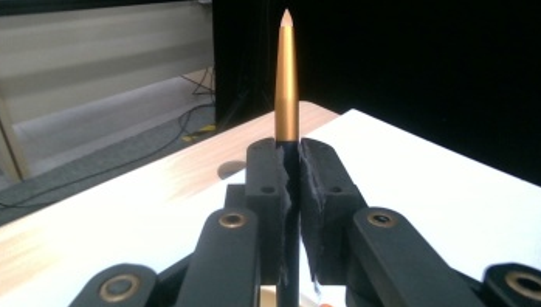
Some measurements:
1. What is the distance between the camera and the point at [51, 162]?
about 143 centimeters
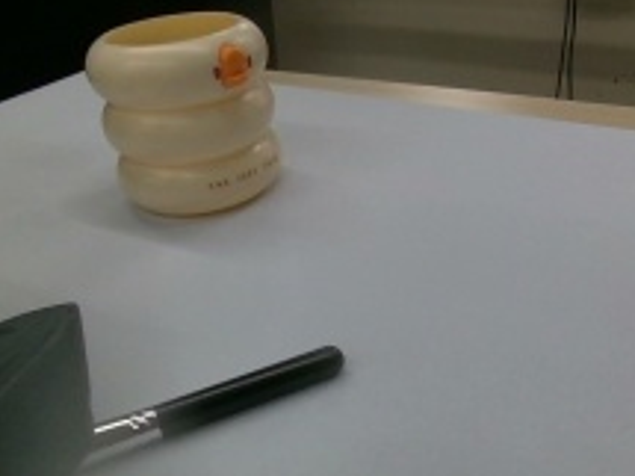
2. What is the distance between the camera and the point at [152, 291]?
about 32 centimeters
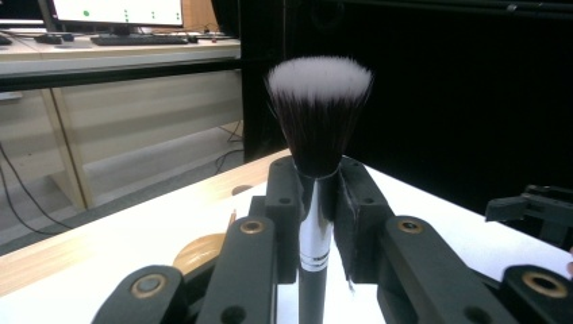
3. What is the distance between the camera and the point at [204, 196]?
about 53 centimeters
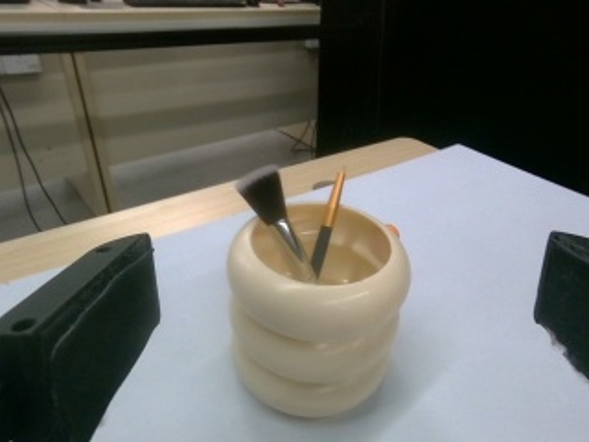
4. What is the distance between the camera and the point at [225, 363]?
about 27 centimeters
